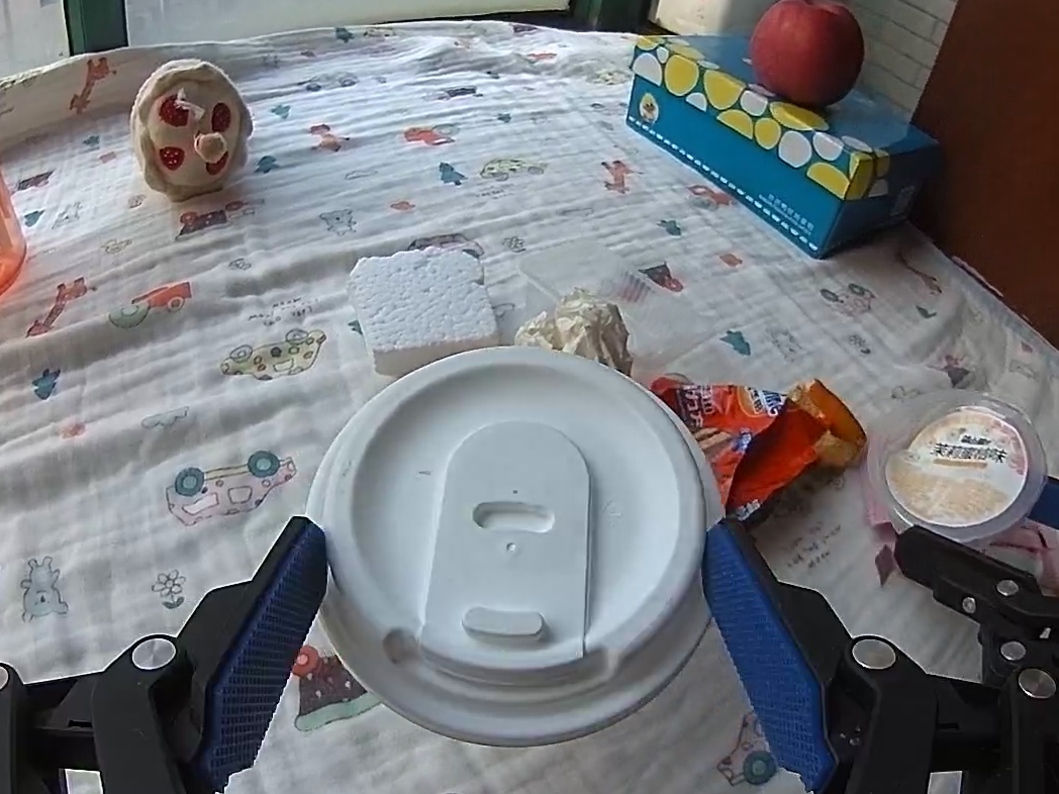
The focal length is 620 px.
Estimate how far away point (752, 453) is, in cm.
22.5
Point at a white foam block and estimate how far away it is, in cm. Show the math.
Location: (418, 302)
Edge pixels: (360, 323), (481, 284)
Span in pixels = sqrt((481 - 360)^2 + (323 - 284)^2) = 127 px
Actual span ≈ 5.8 cm
Distance = focal length * actual span / span in pixels = 620 * 5.8 / 127 = 28.3 cm
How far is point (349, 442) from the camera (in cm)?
12.6
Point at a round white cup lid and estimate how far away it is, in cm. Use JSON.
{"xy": [513, 512], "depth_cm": 11.9}
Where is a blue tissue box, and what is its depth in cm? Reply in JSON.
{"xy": [840, 175], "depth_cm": 34.7}
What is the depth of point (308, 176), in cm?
38.5
